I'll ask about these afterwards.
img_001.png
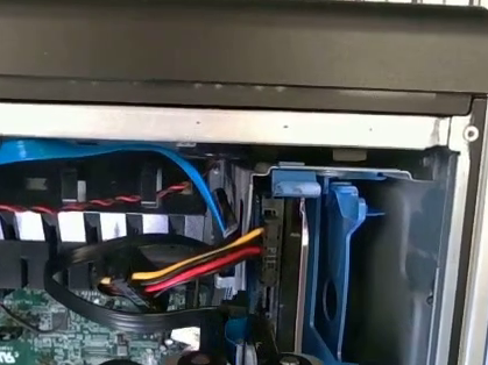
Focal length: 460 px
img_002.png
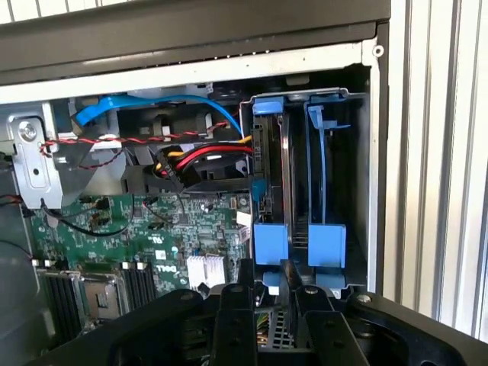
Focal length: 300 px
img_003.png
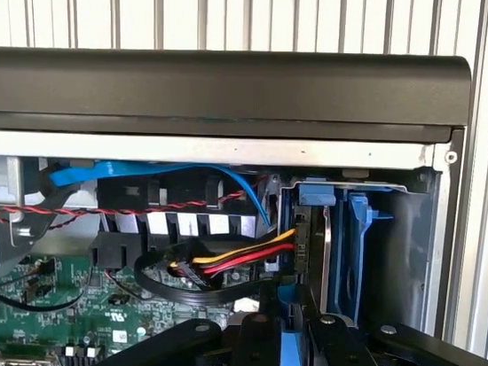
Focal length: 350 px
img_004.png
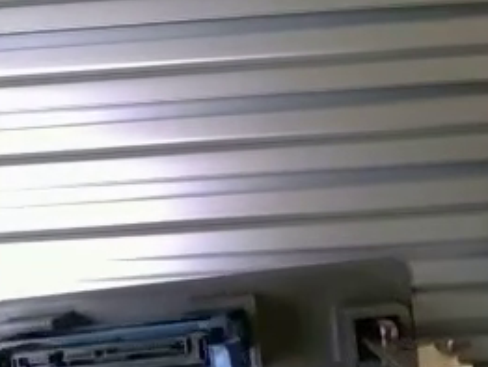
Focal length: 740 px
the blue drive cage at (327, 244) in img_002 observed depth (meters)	0.178
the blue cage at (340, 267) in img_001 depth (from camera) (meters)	0.202
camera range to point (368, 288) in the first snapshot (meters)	0.231
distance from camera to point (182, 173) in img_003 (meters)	0.222
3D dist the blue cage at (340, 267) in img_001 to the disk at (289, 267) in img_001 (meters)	0.034
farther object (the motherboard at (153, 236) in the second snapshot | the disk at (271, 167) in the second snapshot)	motherboard
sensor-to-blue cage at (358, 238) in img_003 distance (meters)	0.191
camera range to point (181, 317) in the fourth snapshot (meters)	0.349
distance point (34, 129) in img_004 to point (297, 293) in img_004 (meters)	0.159
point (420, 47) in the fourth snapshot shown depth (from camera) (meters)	0.384
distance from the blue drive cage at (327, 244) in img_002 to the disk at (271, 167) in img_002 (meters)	0.057
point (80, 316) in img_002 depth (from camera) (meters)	0.417
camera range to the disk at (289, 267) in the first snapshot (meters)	0.179
